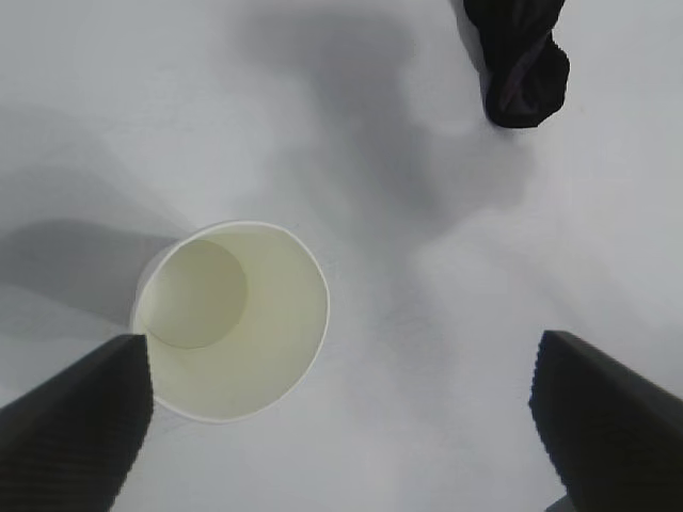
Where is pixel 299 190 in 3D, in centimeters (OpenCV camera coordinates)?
(-2.5, -2.6, 28.4)

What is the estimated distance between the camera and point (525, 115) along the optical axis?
331 millimetres

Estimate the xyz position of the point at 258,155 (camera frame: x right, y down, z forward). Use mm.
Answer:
(-44, -43, 273)

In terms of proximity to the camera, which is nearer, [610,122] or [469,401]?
[469,401]

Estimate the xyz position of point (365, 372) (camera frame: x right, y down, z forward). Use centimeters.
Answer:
(0.9, 7.3, 30.6)

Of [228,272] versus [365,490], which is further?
[365,490]

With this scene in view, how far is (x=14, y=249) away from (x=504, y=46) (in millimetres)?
271

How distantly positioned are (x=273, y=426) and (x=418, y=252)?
0.124 metres

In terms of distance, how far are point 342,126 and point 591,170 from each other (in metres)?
0.192

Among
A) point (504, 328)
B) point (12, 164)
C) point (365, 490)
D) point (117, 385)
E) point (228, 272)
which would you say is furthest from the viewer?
point (504, 328)

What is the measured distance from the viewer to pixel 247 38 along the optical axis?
0.268 meters

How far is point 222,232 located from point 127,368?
97 millimetres

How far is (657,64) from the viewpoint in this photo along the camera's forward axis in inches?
16.13

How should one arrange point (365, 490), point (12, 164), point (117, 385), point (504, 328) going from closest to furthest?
point (117, 385) < point (12, 164) < point (365, 490) < point (504, 328)

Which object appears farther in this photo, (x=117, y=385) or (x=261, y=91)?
(x=261, y=91)

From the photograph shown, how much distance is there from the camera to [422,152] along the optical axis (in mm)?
318

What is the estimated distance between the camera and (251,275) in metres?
0.265

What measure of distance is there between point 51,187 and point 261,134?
0.315ft

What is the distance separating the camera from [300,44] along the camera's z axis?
281 millimetres

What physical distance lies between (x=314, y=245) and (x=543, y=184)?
16.8 cm

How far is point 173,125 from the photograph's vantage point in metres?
0.254

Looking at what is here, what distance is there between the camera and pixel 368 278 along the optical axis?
0.305 meters

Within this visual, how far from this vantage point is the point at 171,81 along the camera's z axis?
0.253 metres
